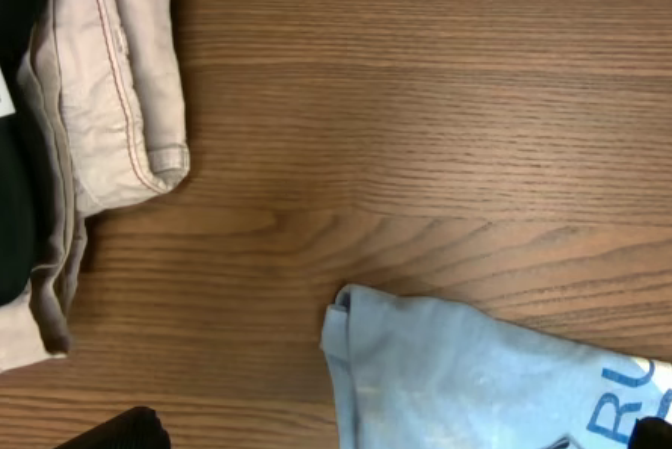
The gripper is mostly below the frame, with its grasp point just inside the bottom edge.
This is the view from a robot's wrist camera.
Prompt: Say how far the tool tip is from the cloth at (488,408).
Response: I estimate 20.8 centimetres.

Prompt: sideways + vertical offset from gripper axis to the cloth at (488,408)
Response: The gripper should go 5.4 centimetres to the right and 13.3 centimetres down.

